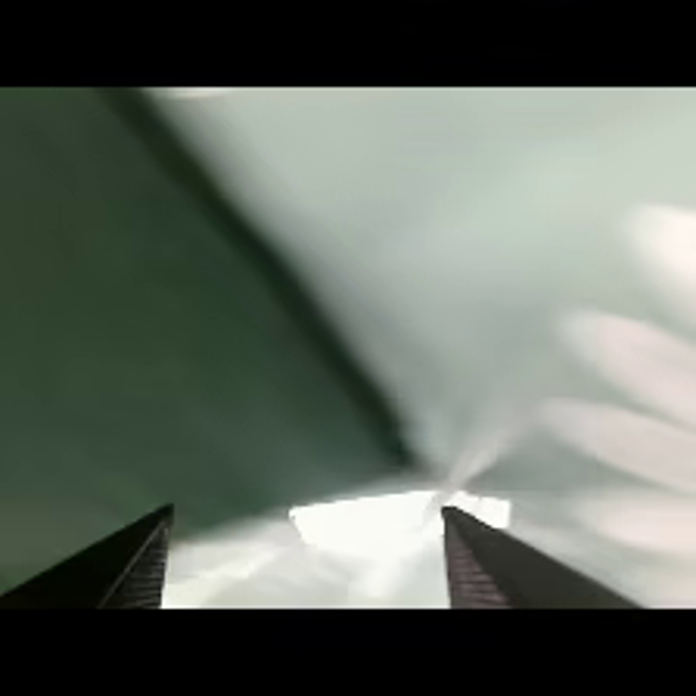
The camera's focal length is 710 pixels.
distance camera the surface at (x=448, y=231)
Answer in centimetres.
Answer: 14.9
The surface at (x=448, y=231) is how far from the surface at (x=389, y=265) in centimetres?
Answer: 1.7
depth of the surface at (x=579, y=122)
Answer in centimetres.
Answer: 12.5
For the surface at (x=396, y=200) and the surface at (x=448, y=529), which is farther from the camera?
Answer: surface at (x=448, y=529)
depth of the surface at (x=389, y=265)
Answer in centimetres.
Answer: 16.1
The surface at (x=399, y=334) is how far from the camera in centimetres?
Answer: 17.3
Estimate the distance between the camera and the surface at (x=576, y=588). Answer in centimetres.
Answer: 13.9
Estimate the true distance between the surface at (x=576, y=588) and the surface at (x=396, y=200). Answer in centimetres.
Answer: 8.7
